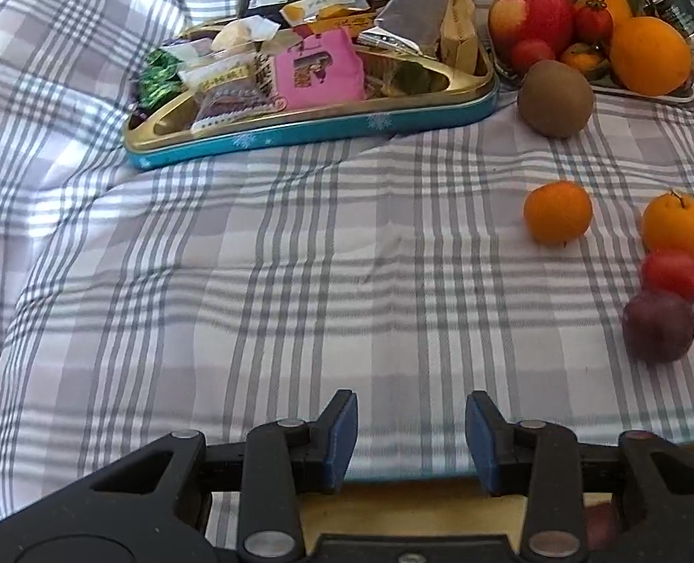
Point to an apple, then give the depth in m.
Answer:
(531, 19), 0.321 m

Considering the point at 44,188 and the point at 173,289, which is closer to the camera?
the point at 173,289

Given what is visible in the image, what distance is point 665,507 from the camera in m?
0.057

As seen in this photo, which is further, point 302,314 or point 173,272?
point 173,272

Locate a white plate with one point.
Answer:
(684, 97)

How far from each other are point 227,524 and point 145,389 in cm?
9.5

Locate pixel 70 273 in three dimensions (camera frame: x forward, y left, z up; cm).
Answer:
(31.1, 20.2, 0.7)

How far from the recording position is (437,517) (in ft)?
0.607

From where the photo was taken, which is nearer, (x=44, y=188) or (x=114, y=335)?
(x=114, y=335)

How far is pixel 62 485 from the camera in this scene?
0.722 feet

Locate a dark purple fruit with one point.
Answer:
[660, 326]

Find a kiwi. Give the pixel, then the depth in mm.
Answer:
[554,98], 297 mm

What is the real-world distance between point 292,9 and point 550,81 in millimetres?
260

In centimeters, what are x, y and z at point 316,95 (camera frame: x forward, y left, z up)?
(33.5, 2.5, 13.6)

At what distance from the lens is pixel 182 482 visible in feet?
0.255

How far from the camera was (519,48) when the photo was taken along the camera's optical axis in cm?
32.4

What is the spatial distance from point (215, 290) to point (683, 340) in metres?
0.257

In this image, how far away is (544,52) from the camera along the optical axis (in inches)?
12.52

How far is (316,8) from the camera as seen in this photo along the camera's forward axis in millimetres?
398

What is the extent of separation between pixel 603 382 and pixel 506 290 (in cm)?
7.3

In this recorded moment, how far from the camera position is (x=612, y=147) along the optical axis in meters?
0.308
